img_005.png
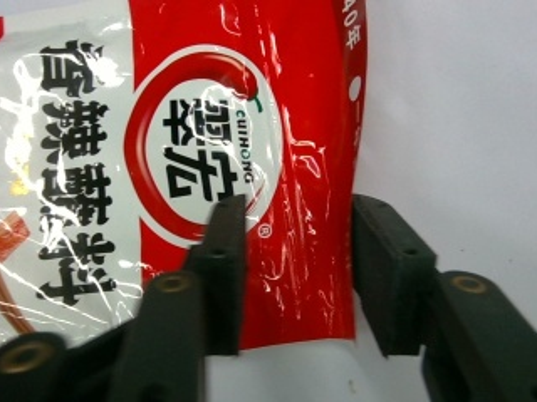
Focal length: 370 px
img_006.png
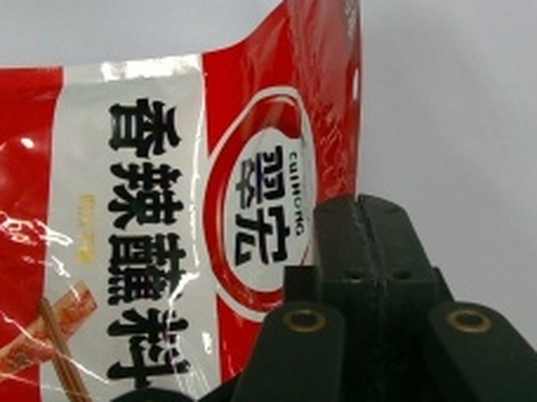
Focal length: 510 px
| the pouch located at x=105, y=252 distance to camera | 18.7 centimetres |
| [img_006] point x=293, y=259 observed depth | 18.2 centimetres |
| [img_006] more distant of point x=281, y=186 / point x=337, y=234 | point x=281, y=186 |
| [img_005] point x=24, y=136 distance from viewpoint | 14.5 centimetres |
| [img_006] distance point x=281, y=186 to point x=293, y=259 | 2.8 centimetres |
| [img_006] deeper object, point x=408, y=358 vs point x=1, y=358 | point x=1, y=358 |
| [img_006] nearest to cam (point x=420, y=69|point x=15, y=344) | point x=15, y=344 |
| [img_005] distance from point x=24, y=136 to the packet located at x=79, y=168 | 2.6 centimetres |
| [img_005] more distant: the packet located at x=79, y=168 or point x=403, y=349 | the packet located at x=79, y=168 |
